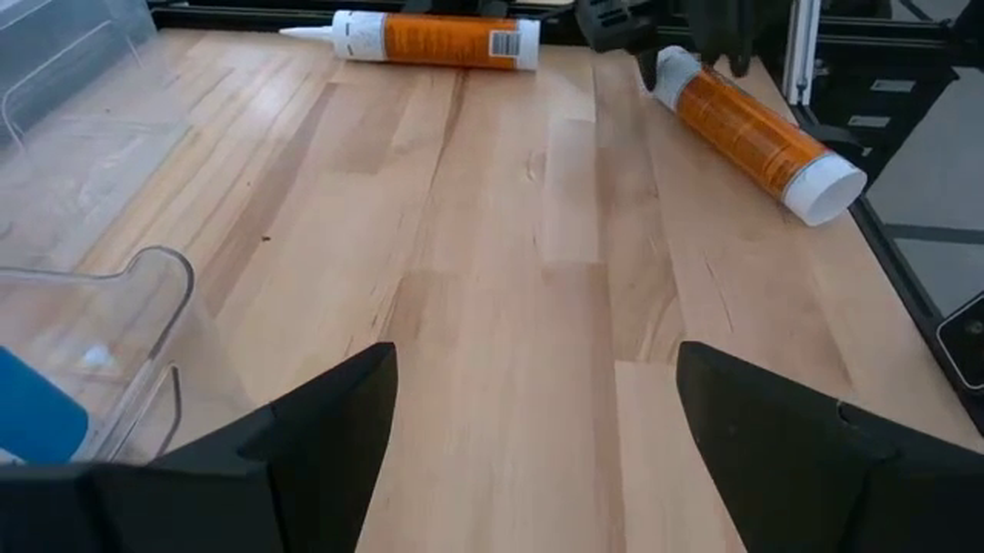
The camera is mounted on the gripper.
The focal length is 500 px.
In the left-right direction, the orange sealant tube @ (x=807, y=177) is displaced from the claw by 214 mm right.
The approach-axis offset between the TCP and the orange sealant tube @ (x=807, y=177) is 265 mm.
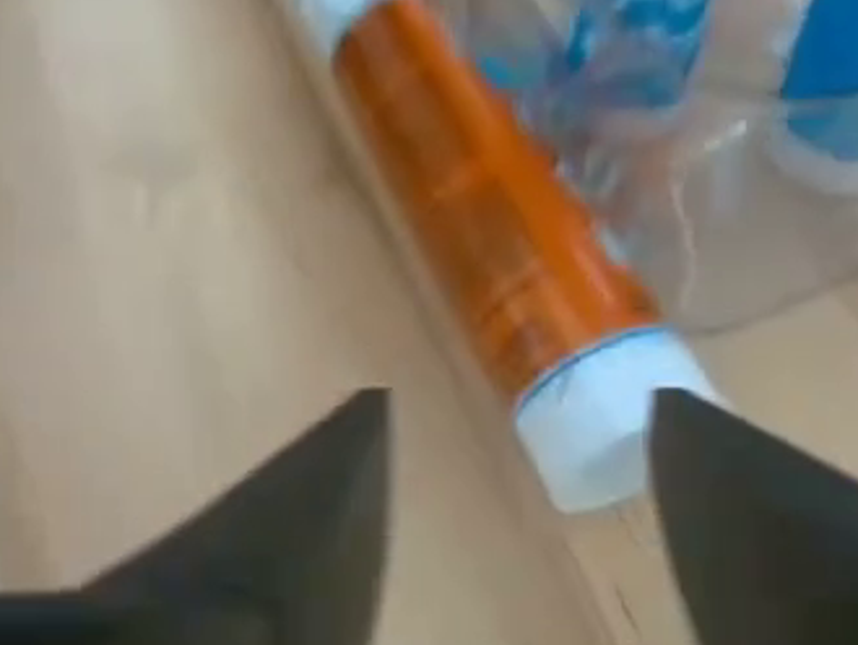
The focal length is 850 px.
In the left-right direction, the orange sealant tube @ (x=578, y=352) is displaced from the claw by 20 mm right.
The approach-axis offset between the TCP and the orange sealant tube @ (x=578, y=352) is 86 mm.
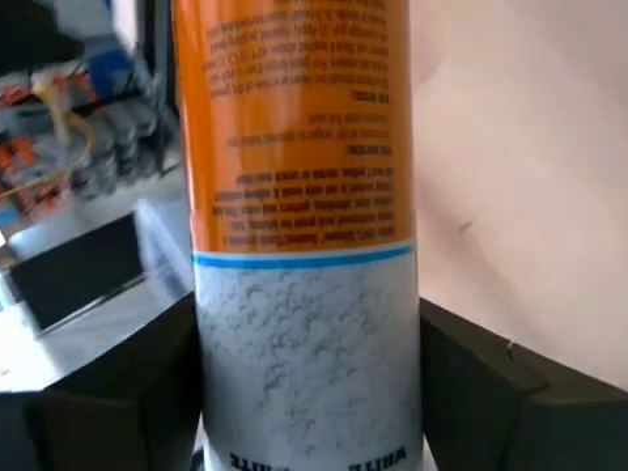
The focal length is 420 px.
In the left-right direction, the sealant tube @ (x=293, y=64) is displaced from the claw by 5 mm left.
